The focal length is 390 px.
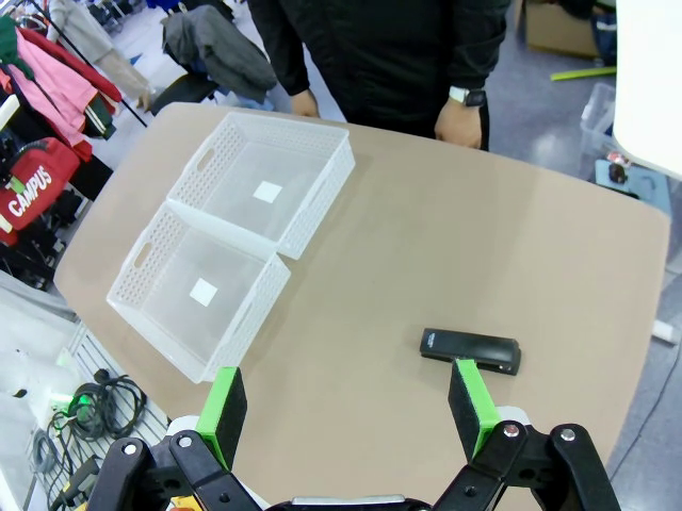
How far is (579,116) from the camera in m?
1.541

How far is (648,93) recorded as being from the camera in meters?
0.502

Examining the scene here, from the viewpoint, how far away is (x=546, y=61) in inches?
68.67

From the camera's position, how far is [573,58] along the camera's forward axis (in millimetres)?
1687

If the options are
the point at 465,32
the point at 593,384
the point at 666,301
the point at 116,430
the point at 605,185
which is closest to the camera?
the point at 593,384

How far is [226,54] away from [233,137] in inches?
57.20

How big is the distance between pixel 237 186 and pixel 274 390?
1.272 ft

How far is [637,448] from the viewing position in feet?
3.104

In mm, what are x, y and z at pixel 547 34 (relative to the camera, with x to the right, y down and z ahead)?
(1120, -1248, 1636)

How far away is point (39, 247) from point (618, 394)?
319.5 centimetres

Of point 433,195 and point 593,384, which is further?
point 433,195

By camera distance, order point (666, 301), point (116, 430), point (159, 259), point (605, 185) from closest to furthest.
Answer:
point (159, 259) → point (116, 430) → point (605, 185) → point (666, 301)

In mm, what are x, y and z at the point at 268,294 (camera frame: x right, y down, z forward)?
(-104, 44, 542)

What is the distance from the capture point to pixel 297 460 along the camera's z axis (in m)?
0.459

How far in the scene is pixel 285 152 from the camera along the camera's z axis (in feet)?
2.284

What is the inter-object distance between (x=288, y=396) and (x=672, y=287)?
1.491m

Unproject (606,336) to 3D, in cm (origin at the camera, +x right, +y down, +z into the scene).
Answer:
(32.5, 9.0, 39.1)

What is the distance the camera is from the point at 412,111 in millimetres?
706

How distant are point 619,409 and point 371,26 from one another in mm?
650

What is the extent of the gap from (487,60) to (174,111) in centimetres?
80.9

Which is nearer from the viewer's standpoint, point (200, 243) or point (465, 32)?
point (465, 32)

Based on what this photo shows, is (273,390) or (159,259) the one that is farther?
(159,259)

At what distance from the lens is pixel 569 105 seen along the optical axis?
1580 millimetres
